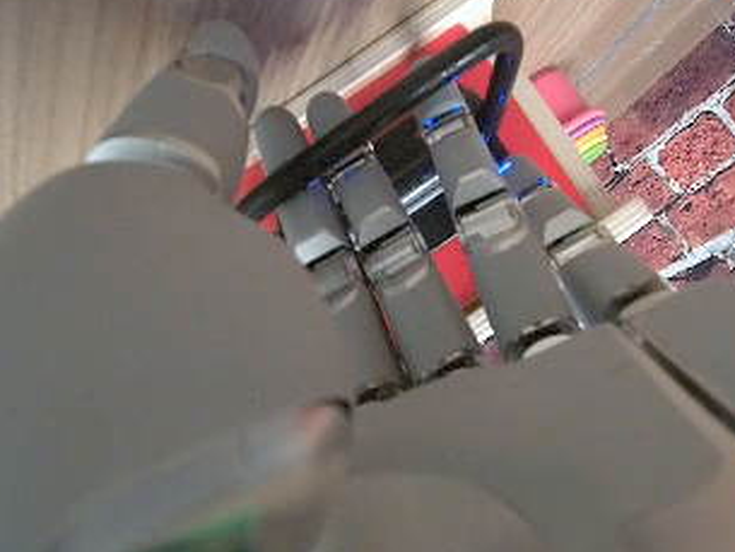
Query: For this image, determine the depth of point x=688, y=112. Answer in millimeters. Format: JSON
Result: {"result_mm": 608}
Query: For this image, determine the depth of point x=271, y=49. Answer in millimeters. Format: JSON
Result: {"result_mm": 174}
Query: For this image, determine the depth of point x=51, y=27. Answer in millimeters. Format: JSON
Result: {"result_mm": 127}
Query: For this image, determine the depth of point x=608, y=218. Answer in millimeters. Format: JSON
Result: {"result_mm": 183}
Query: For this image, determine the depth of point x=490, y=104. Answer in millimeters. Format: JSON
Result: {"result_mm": 164}
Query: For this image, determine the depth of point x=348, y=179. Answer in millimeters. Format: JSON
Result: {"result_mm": 134}
